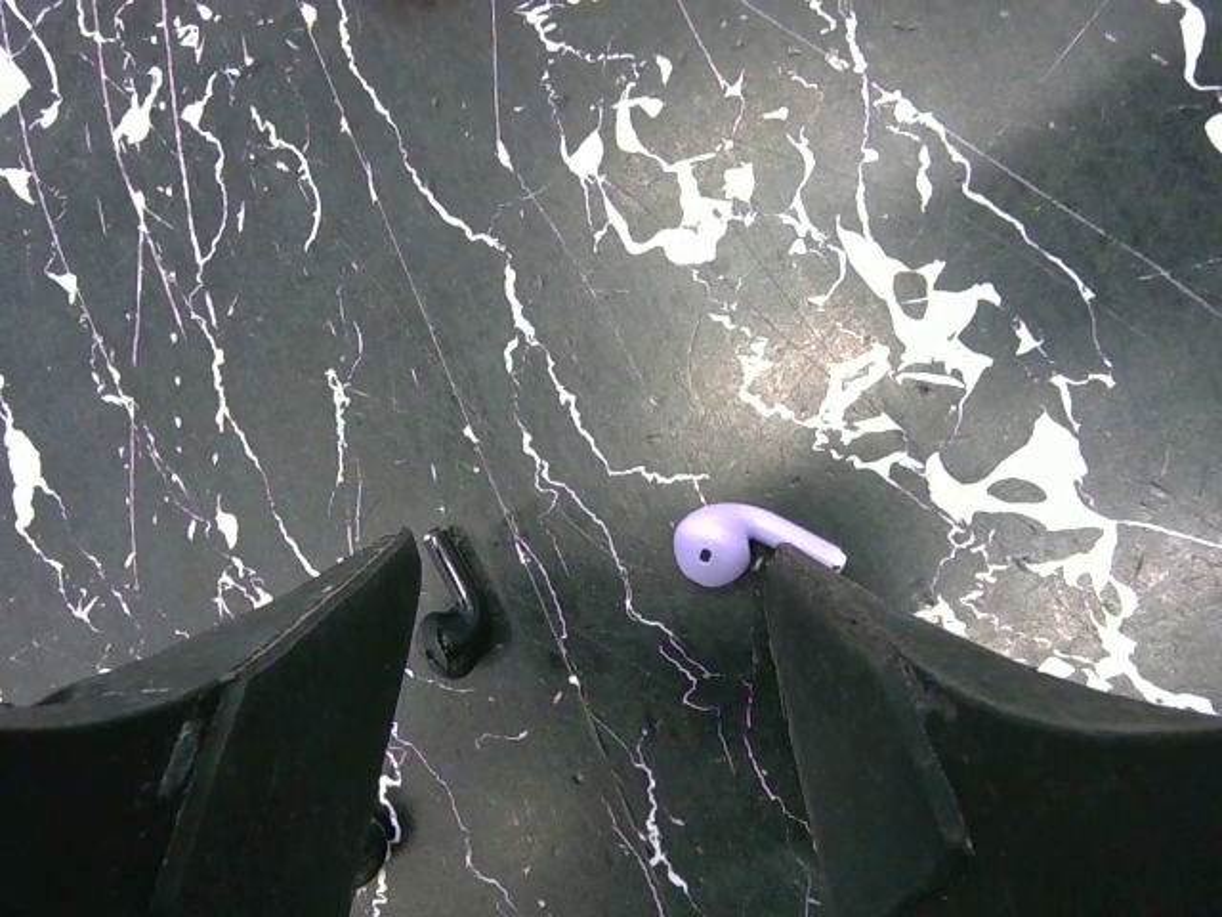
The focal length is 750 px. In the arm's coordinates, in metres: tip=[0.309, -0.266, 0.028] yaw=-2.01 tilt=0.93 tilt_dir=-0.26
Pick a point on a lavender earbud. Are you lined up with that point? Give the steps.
Lavender earbud: pixel (715, 535)
Where the gripper would land if lowered vertically: (602, 553)
Gap right in the image ≈ 0.024 m
Gap up in the image ≈ 0.005 m
Image right, in the arm's axes = (cos(yaw), sin(yaw)) = (cos(-2.01), sin(-2.01)) = (-0.425, -0.905)
Image up, in the arm's axes = (-sin(yaw), cos(yaw)) = (0.905, -0.425)
Move = gap right * image right + gap up * image up = 0.024 * (-0.425, -0.905) + 0.005 * (0.905, -0.425) = (-0.006, -0.024) m
New position = tip + move = (0.309, -0.266) + (-0.006, -0.024) = (0.303, -0.290) m
Distance to move = sqrt((-0.006)^2 + (-0.024)^2) = 0.025 m
Lined up (within 0.02 m)? 0.025 >= 0.02, so no
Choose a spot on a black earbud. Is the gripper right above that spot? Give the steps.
Black earbud: pixel (455, 635)
Where the gripper would land if lowered vertically: (602, 553)
Gap right in the image ≈ -0.030 m
Gap up in the image ≈ -0.018 m
Image right, in the arm's axes = (cos(yaw), sin(yaw)) = (cos(-2.01), sin(-2.01)) = (-0.425, -0.905)
Image up, in the arm's axes = (-sin(yaw), cos(yaw)) = (0.905, -0.425)
Move = gap right * image right + gap up * image up = -0.030 * (-0.425, -0.905) + (-0.018) * (0.905, -0.425) = (-0.004, 0.035) m
New position = tip + move = (0.309, -0.266) + (-0.004, 0.035) = (0.305, -0.231) m
Distance to move = sqrt((-0.004)^2 + 0.035^2) = 0.035 m
Lined up (within 0.02 m)? 0.035 >= 0.02, so no
